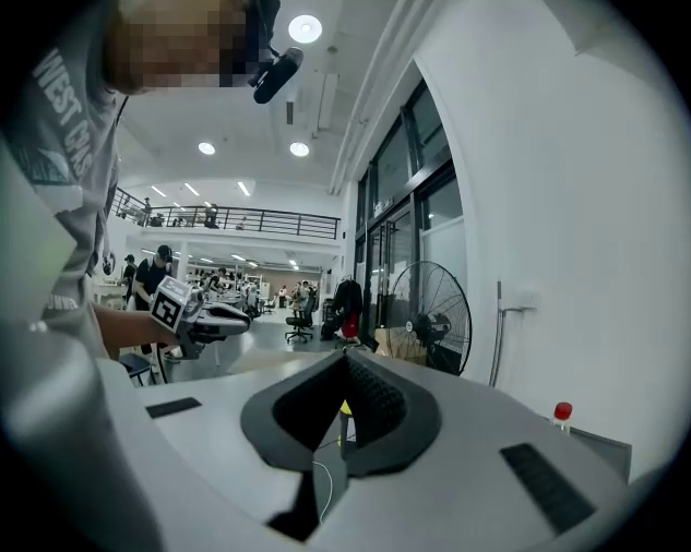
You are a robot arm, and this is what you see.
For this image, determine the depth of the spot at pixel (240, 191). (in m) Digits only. 5.199
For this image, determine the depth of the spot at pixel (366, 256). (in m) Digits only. 3.695
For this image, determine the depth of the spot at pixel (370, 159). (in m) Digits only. 3.876
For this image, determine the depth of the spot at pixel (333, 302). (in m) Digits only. 3.588
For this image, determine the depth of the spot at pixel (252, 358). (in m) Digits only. 2.339
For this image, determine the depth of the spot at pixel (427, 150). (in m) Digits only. 1.938
